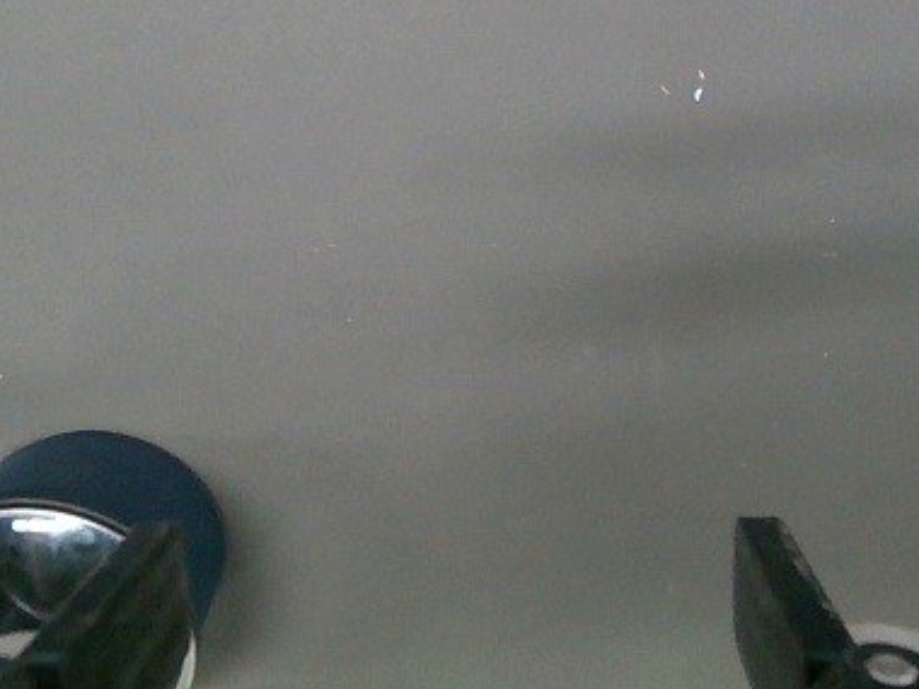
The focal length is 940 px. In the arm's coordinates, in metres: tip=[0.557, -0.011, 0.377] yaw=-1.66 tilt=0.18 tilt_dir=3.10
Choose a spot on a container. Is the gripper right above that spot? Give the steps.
Container: at (81, 518)
Going straight down, the gripper lands at: (496, 158)
Error right in the image: about -0.234 m
Error up in the image: about -0.182 m
Image right, in the arm's axes = (cos(yaw), sin(yaw)) = (cos(-1.66), sin(-1.66)) = (-0.089, -0.996)
Image up, in the arm's axes = (-sin(yaw), cos(yaw)) = (0.996, -0.089)
Move = error right * image right + error up * image up = -0.234 * (-0.089, -0.996) + (-0.182) * (0.996, -0.089) = (-0.160, 0.249) m
New position = tip + move = (0.557, -0.011) + (-0.160, 0.249) = (0.397, 0.238) m
Length of the move = sqrt((-0.160)^2 + 0.249^2) = 0.296 m
Lined up (within 0.02 m)? 0.296 >= 0.02, so no
